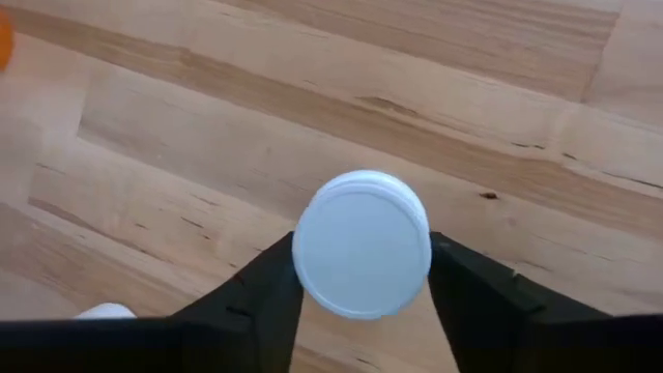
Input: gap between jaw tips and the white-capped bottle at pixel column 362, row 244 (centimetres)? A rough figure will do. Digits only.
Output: 3
